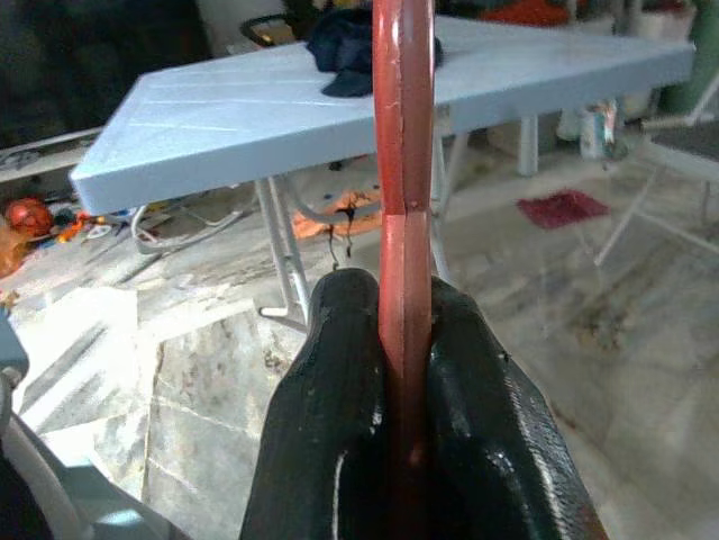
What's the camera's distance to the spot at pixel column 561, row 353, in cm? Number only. 109.9
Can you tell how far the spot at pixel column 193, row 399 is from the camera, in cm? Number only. 113.0
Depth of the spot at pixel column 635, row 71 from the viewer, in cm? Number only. 57.7
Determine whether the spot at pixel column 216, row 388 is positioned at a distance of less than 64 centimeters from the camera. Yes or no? no
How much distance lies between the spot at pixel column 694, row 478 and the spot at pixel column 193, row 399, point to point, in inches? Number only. 42.6
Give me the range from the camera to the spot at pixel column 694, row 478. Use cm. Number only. 84.7
